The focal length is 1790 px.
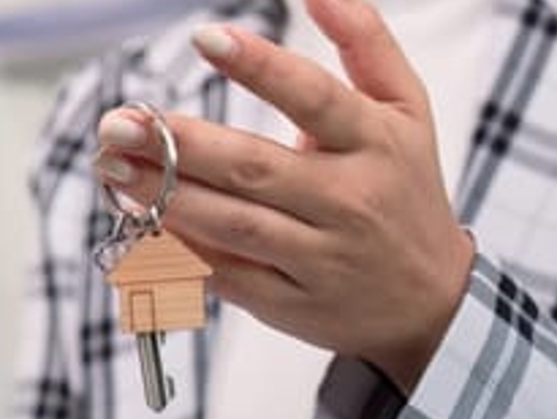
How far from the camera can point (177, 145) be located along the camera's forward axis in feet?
1.73

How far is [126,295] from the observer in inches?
22.3

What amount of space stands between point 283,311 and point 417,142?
0.23 ft

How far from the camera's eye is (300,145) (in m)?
0.57

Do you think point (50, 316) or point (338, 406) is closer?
point (338, 406)

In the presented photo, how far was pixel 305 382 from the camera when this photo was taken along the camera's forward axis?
0.97 metres

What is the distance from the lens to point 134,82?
113 cm

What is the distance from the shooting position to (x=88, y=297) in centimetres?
106

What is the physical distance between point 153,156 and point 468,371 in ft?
0.57

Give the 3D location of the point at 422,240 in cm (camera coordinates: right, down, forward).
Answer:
(5, 1, 60)

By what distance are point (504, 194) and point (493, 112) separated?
48 mm

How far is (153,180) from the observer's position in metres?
0.54

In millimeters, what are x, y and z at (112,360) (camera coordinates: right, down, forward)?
(-96, 87, 1036)

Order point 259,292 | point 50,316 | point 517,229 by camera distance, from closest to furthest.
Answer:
point 259,292
point 517,229
point 50,316

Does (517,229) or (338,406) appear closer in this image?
(338,406)

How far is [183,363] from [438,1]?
25 centimetres

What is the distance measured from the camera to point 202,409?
1.01 metres

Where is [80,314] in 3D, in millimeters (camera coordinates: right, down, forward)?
(-118, 62, 1069)

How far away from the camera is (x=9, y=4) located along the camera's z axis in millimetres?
1779

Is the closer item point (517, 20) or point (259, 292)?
point (259, 292)

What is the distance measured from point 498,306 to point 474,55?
0.39 meters

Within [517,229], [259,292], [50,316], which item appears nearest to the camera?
[259,292]

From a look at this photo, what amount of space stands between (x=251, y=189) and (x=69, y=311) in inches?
22.3
